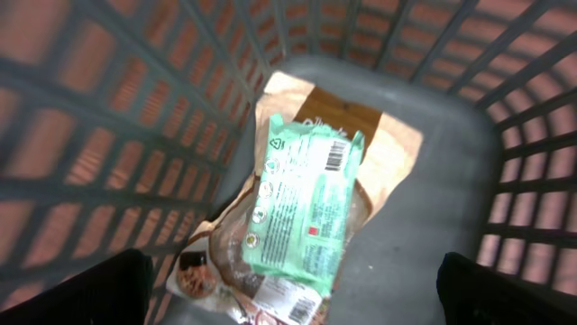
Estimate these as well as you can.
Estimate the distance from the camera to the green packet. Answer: 22.0 cm
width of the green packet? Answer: 6.8 cm
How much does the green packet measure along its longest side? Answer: 11.9 cm
